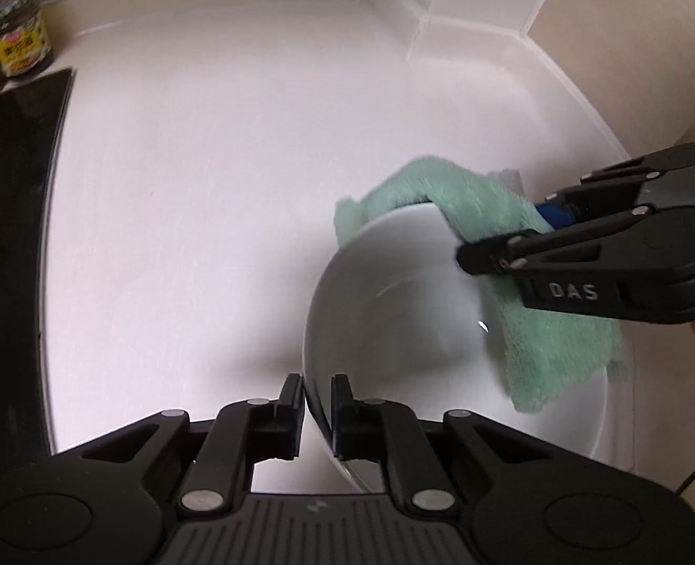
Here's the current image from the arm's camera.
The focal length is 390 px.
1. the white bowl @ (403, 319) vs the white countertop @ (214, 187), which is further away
The white countertop
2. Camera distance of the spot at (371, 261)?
16.0 centimetres
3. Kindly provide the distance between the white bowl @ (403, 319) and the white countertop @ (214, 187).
17.0 centimetres
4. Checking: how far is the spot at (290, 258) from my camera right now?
25.1 centimetres
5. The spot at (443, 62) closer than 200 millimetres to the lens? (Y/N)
N
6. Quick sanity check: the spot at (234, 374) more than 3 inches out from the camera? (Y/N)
Y
